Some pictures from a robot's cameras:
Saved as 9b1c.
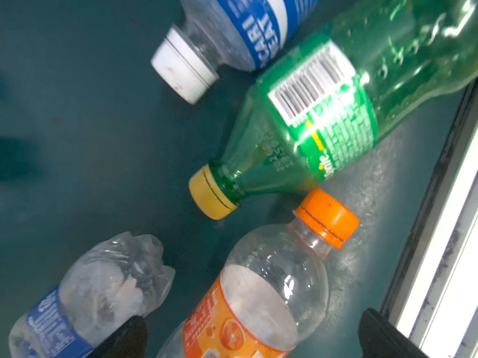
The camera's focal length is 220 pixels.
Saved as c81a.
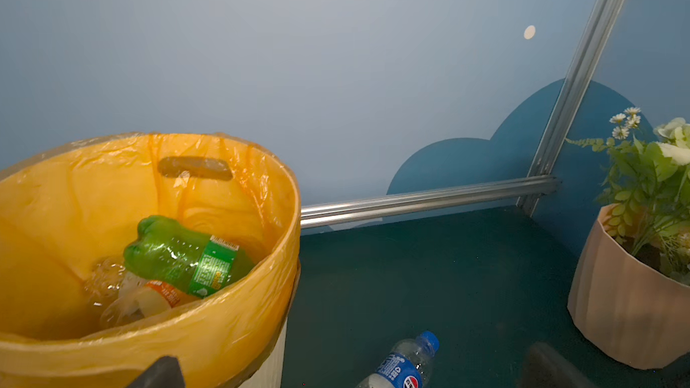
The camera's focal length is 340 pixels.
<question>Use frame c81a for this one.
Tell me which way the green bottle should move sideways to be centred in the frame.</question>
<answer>Right.</answer>
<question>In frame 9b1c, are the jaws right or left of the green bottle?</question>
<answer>Left.</answer>
